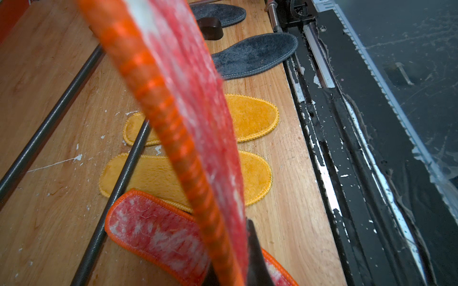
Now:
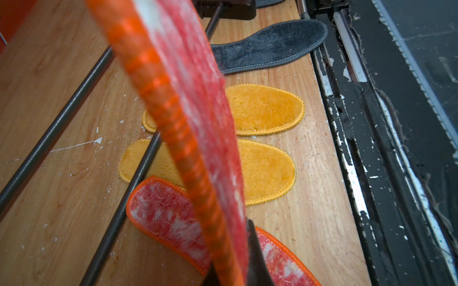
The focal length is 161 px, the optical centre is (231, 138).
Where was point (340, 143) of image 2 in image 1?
[313, 145]
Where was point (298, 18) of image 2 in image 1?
[271, 31]
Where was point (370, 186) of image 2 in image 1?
[341, 184]
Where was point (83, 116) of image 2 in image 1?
[63, 134]
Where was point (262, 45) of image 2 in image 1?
[237, 57]
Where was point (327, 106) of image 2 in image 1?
[300, 111]
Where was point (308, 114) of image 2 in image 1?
[282, 120]
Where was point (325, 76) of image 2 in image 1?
[298, 83]
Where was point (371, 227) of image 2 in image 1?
[344, 224]
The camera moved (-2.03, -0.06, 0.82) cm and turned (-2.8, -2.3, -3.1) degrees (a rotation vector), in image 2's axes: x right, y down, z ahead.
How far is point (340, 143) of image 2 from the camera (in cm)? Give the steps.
Same point in image 1: (313, 145)
Lens distortion: small
Corrected for the turn = (313, 145) rotated by (2.8, 2.3, 3.1) degrees = (321, 142)
Parallax in x = 321 - 340 = -19 px
Pixels from centre = 321 - 231 = 90 px
Depth = (focal length * move right - pixels from centre * move ahead) / parallax = (161 * (-2.03) - 90 * 0.82) / (-19) = (-326.83 - 73.8) / (-19) = -400.63 / (-19) = 21.1 cm
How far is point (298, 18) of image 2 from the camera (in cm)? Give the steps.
Same point in image 1: (271, 31)
Lens distortion: small, but non-square pixels can throw off triangulation
Depth: about 29.2 cm
